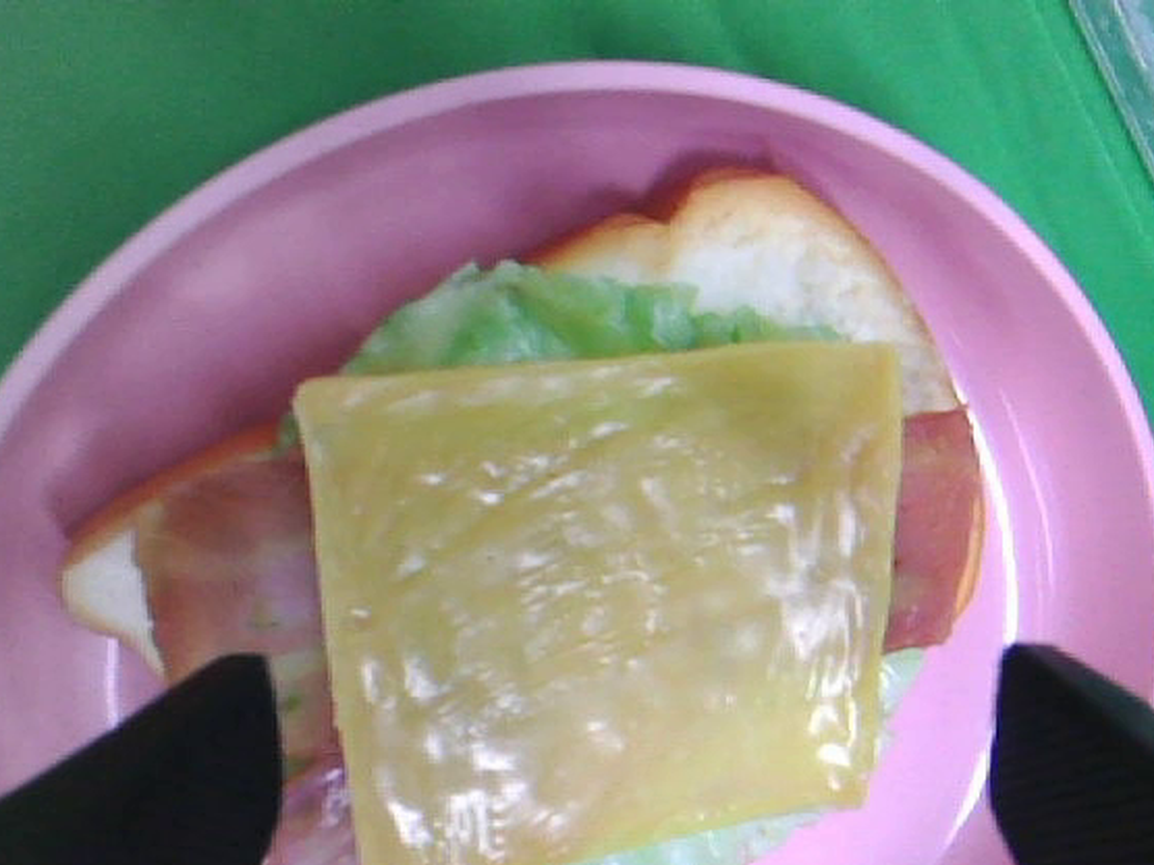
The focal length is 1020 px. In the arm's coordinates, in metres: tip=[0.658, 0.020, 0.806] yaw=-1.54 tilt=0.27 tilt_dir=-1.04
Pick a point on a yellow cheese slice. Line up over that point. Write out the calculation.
Yellow cheese slice: pixel (607, 571)
Spot straight below the gripper: (569, 604)
Offset right in the picture ≈ 0.005 m
Offset up in the picture ≈ 0.005 m
Picture right, in the arm's axes = (cos(yaw), sin(yaw)) = (cos(-1.54), sin(-1.54)) = (0.031, -1.000)
Picture up, in the arm's axes = (-sin(yaw), cos(yaw)) = (1.000, 0.031)
Move = offset right × picture right + offset up × picture up = 0.005 × (0.031, -1.000) + 0.005 × (1.000, 0.031) = (0.005, -0.005) m
Target = tip + move = (0.658, 0.020) + (0.005, -0.005) = (0.663, 0.015) m
Distance to move = √(0.005² + (-0.005)²) = 0.007 m
Lined up before moving (within 0.02 m)? 0.007 < 0.02, so yes
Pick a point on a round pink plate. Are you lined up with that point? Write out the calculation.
Round pink plate: pixel (260, 278)
Spot straight below the gripper: (569, 604)
Offset right in the picture ≈ -0.043 m
Offset up in the picture ≈ 0.047 m
Picture right, in the arm's axes = (cos(yaw), sin(yaw)) = (cos(-1.54), sin(-1.54)) = (0.031, -1.000)
Picture up, in the arm's axes = (-sin(yaw), cos(yaw)) = (1.000, 0.031)
Move = offset right × picture right + offset up × picture up = -0.043 × (0.031, -1.000) + 0.047 × (1.000, 0.031) = (0.046, 0.044) m
Target = tip + move = (0.658, 0.020) + (0.046, 0.044) = (0.704, 0.064) m
Distance to move = √(0.046² + 0.044²) = 0.064 m
Lined up (within 0.02 m)? 0.064 ≥ 0.02, so no
